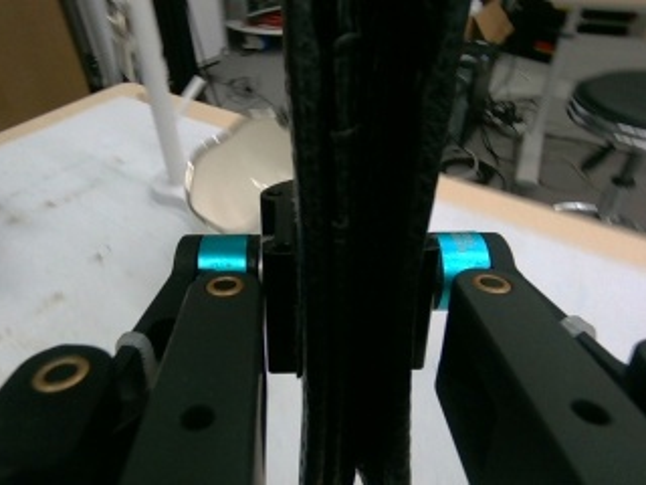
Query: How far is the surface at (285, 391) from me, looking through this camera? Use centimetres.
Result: Roughly 28.9cm from the viewpoint.
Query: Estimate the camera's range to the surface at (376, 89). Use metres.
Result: 0.061m, roughly.
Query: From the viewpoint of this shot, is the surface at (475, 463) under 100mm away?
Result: yes
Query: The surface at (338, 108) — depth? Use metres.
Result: Approximately 0.061m.
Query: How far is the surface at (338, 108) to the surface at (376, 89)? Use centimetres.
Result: Roughly 0.6cm in a straight line.
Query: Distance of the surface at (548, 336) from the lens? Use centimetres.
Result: 6.6cm.
